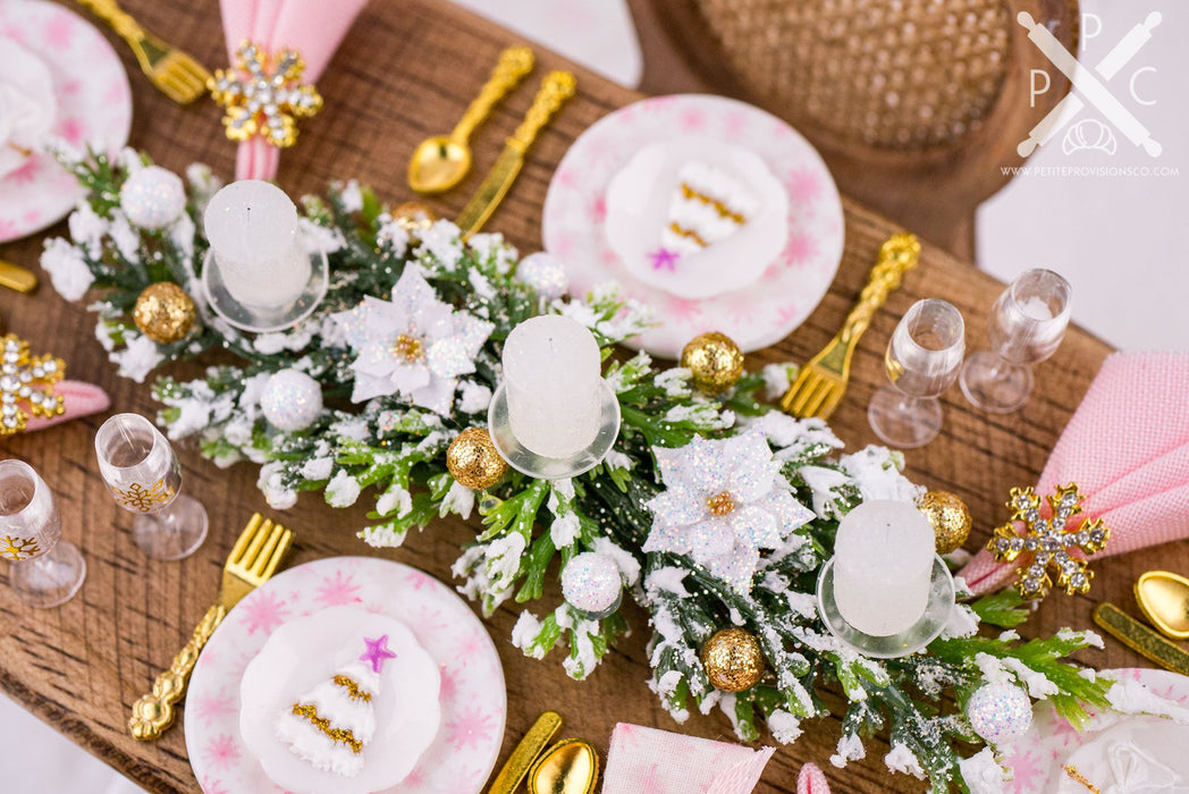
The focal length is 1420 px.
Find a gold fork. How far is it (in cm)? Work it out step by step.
Pixel: (230, 592)
Edges: (135, 737), (276, 525)
Apparent size = √((276 - 135)² + (737 - 525)²) = 255 px
Actual size ≈ 2.1 cm
Depth = focal length × actual size / apparent size = 1420 × 2.1 / 255 = 11.7 cm
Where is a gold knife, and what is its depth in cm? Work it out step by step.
Pixel: (516, 151)
Edges: (463, 236), (567, 72)
Apparent size = √((567 - 463)² + (236 - 72)²) = 194 px
Actual size ≈ 1.8 cm
Depth = focal length × actual size / apparent size = 1420 × 1.8 / 194 = 13.2 cm
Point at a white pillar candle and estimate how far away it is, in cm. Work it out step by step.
Pixel: (553, 386)
Edges: (547, 314), (558, 456)
Apparent size = √((558 - 547)² + (456 - 314)²) = 142 px
Actual size ≈ 1.0 cm
Depth = focal length × actual size / apparent size = 1420 × 1.0 / 142 = 10.0 cm
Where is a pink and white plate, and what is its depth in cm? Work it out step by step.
Pixel: (724, 307)
Edges: (555, 172), (836, 265)
Apparent size = √((836 - 555)² + (265 - 172)²) = 296 px
Actual size ≈ 2.7 cm
Depth = focal length × actual size / apparent size = 1420 × 2.7 / 296 = 13.0 cm
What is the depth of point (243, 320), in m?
0.12
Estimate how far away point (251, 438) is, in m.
0.12
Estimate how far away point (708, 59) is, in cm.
15.1
